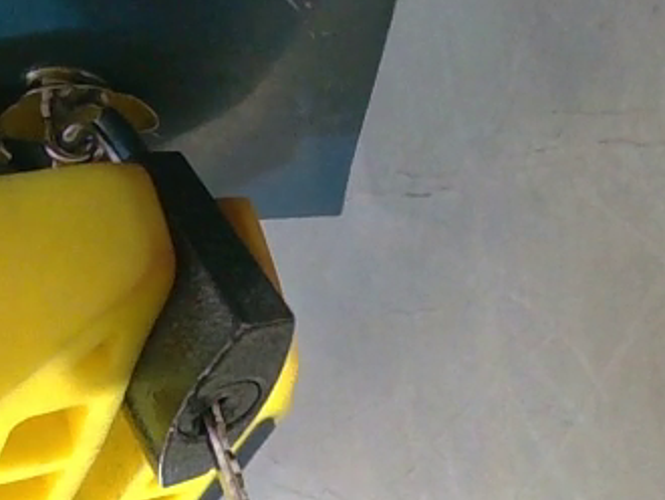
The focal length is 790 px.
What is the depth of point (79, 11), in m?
0.101
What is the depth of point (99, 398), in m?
0.097
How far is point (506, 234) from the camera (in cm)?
15.7
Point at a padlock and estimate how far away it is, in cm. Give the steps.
Pixel: (208, 319)
Endpoints: (156, 318), (293, 326)
Apparent size = sqrt((293 - 156)^2 + (326 - 318)^2) = 137 px
Real size ≈ 1.7 cm
Depth = focal length * real size / apparent size = 790 * 1.7 / 137 = 9.8 cm
